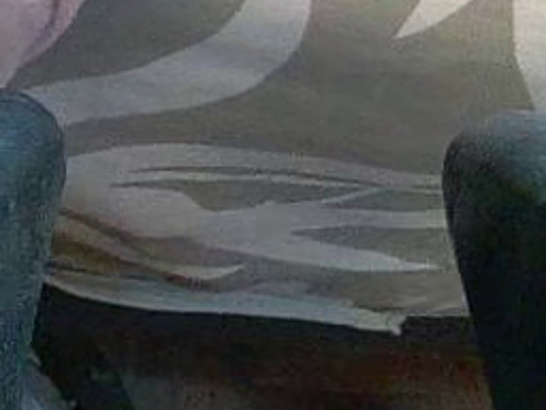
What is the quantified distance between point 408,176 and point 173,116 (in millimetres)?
65

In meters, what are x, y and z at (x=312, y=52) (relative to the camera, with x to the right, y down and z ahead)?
(0.007, -0.029, 0.163)

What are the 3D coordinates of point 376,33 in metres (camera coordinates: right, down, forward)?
(0.019, -0.032, 0.162)

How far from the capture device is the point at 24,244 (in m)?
0.09

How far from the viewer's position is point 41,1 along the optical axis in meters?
0.10

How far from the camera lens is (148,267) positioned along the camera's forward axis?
0.26 m

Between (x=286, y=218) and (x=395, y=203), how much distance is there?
0.094 feet

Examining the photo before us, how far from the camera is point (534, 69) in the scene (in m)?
0.17

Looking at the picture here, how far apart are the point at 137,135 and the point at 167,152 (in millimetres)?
11

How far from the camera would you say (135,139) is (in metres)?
0.19

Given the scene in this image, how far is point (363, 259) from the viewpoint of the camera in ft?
0.88

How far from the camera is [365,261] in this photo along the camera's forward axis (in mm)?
268

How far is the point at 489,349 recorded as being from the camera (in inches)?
3.82

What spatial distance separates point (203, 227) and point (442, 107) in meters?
0.08

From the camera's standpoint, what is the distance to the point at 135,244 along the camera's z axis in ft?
0.79

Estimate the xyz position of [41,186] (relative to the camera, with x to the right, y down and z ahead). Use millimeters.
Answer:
(-26, -2, 95)
